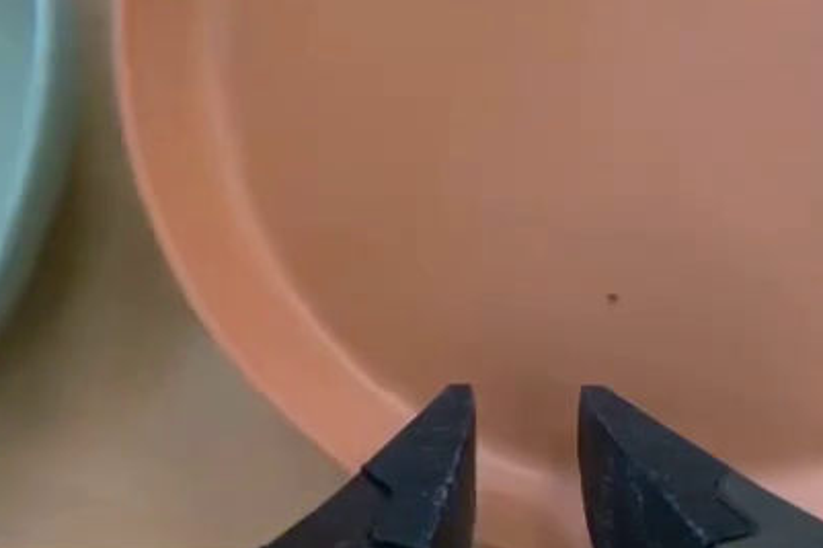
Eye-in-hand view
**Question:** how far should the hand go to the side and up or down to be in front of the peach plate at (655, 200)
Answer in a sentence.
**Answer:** It needs 2.7 centimetres to the right and 2.9 centimetres up.

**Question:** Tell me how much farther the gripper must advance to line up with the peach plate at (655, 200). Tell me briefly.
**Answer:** 3.2 centimetres more.

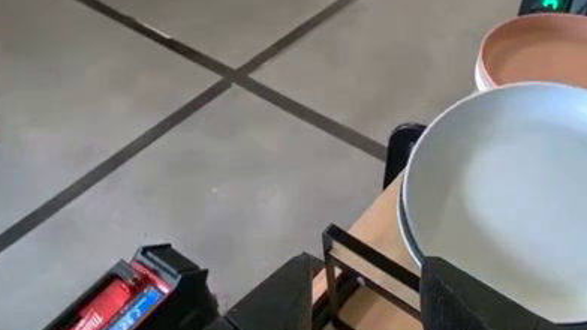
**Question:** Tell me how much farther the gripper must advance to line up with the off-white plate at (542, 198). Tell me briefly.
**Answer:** 26.5 centimetres more.

